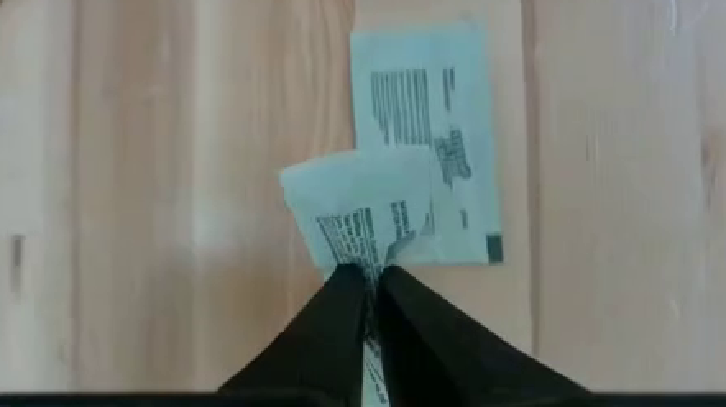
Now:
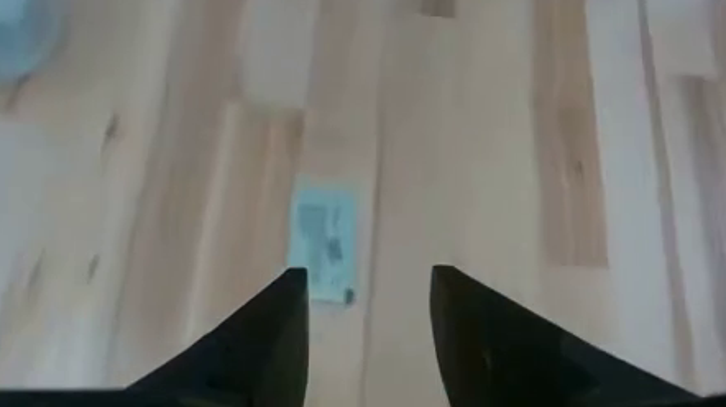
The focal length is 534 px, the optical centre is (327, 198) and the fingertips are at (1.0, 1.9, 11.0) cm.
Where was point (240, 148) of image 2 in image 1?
out of view
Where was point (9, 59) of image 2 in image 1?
out of view
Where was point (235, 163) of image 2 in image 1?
[228, 5]
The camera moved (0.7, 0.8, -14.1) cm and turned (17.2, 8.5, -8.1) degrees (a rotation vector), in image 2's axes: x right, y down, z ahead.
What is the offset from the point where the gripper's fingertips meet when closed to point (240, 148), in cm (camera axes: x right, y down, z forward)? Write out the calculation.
Same point in image 1: out of view, so can't triangulate
Depth ~ 29.3 cm
Right of the camera = (x - centre x) * depth / focal length = (240 - 327) * 29.3 / 534 = -4.8 cm
Down from the camera = (y - centre y) * depth / focal length = (148 - 198) * 29.3 / 534 = -2.7 cm
Offset = (right, down, depth) - fingertips = (-4.8, -2.7, 29.3) - (1.0, 1.9, 11.0) = (-5.8, -4.6, 18.3) cm
Between the fingers? no
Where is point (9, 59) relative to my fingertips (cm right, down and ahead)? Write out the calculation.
Same point in image 1: out of view, so can't triangulate
Depth ~ 27.1 cm
Right of the camera ~ -16.3 cm
Down from the camera ~ -7.2 cm
Offset = (right, down, depth) - fingertips = (-16.3, -7.2, 27.1) - (1.0, 1.9, 11.0) = (-17.3, -9.1, 16.1) cm
Between the fingers? no
